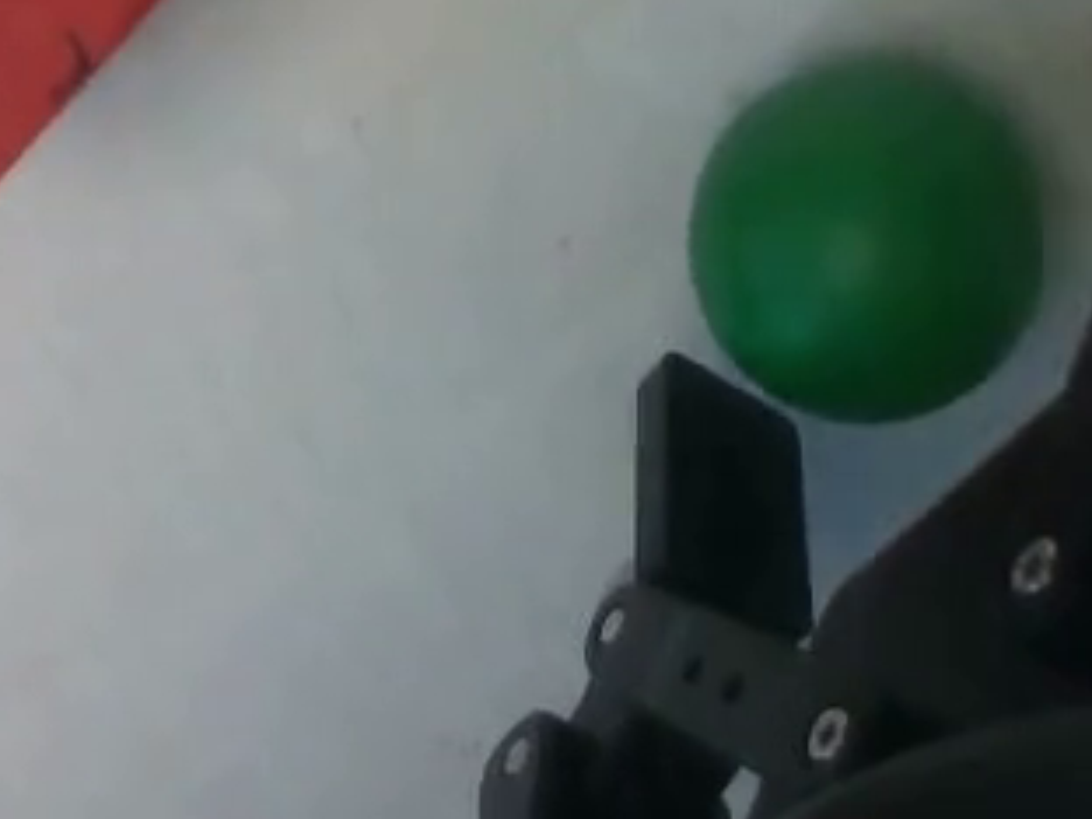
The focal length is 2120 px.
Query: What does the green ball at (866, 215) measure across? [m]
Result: About 0.041 metres.
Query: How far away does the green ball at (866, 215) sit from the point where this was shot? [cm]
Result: About 23.6 centimetres.
